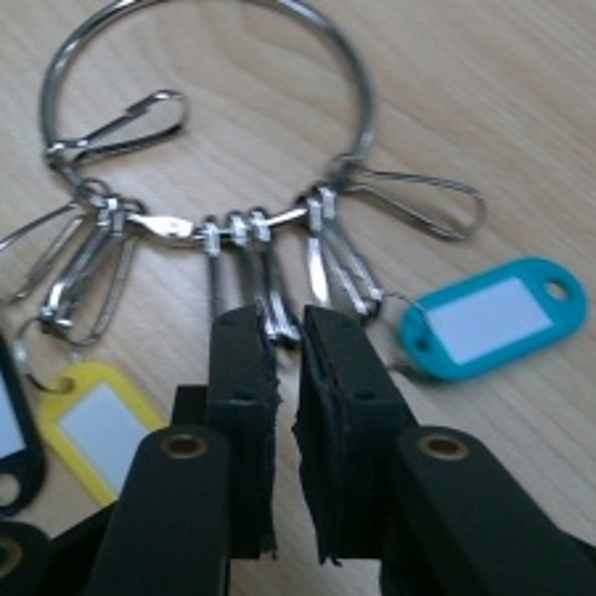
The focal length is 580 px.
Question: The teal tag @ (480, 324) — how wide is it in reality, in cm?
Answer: 2.2 centimetres

